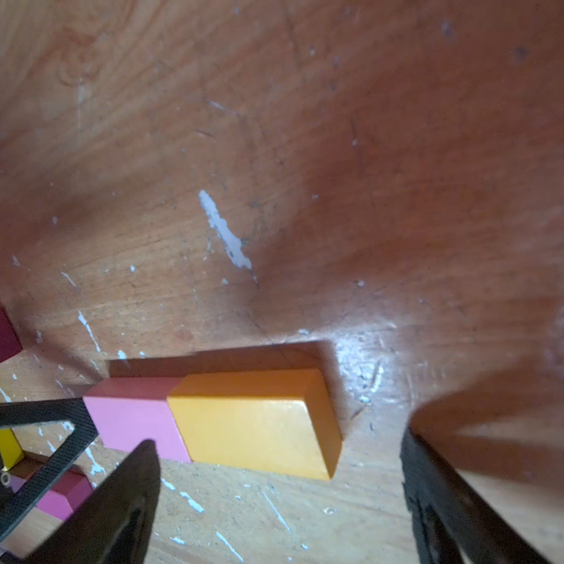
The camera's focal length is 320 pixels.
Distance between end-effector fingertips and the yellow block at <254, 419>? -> 0.6 in
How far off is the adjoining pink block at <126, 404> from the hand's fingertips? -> 3.0 in
